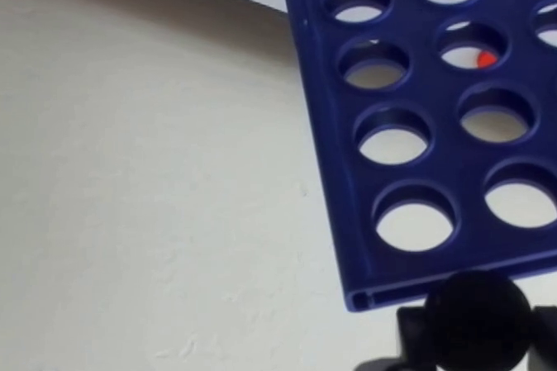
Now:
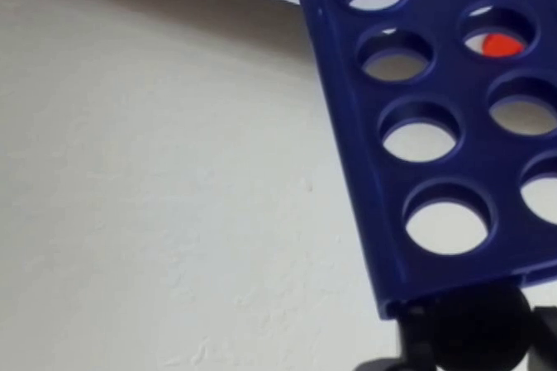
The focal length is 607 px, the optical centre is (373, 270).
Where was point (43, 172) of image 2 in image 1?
[45, 168]
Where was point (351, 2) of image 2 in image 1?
[337, 15]
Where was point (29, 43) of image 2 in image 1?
[37, 46]
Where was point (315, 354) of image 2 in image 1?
[303, 352]
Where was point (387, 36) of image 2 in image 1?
[368, 47]
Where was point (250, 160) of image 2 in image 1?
[246, 164]
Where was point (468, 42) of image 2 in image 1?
[446, 55]
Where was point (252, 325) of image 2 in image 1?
[241, 322]
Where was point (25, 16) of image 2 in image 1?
[34, 20]
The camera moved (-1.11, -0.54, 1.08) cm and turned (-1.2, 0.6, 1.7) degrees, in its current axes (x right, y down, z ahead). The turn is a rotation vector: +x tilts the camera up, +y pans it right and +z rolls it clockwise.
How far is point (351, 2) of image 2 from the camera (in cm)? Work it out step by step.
In image 1: (337, 15)
Lens distortion: small
With the camera's turn undone = (337, 15) rotated by (1.2, -0.6, -1.7) degrees = (322, 1)
Disparity in x = 322 - 351 = -29 px
Pixels from centre = 322 - 373 = -51 px
Depth = (focal length * move right - pixels from centre * move ahead) / disparity = (607 * (-1.11) - (-51) * 1.08) / (-29) = (-673.77 - (-55.08)) / (-29) = -618.69 / (-29) = 21.3 cm
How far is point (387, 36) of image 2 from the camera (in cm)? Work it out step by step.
In image 1: (368, 47)
Lens distortion: small
With the camera's turn undone = (368, 47) rotated by (1.2, -0.6, -1.7) degrees = (355, 33)
Disparity in x = 355 - 387 = -32 px
Pixels from centre = 355 - 373 = -18 px
Depth = (focal length * move right - pixels from centre * move ahead) / disparity = (607 * (-1.11) - (-18) * 1.08) / (-32) = (-673.77 - (-19.44)) / (-32) = -654.33 / (-32) = 20.4 cm
